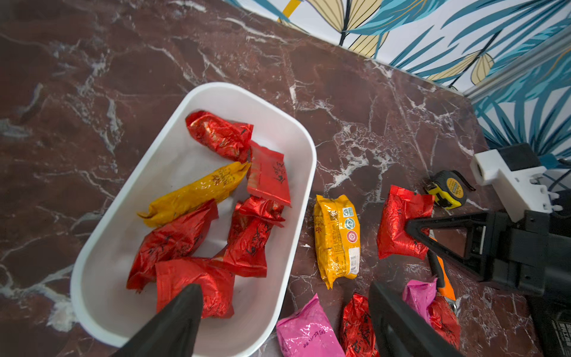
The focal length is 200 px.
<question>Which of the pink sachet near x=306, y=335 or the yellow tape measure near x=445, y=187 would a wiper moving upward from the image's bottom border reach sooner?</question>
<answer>the pink sachet</answer>
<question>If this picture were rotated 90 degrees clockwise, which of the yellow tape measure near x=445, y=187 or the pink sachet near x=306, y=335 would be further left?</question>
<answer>the pink sachet</answer>
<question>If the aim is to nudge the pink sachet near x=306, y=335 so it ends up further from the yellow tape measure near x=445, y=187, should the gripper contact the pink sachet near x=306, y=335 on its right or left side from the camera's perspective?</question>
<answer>right</answer>
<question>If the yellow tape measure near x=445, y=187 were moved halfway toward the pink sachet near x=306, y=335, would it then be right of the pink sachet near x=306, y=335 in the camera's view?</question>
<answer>yes</answer>
